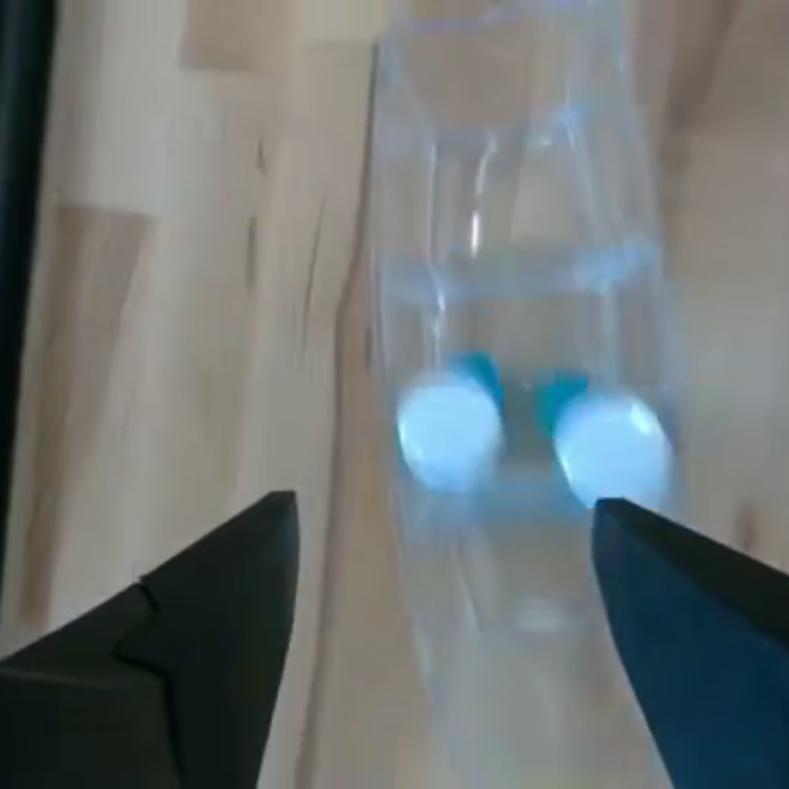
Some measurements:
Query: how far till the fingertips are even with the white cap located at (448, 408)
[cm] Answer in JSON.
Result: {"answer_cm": 8.2}
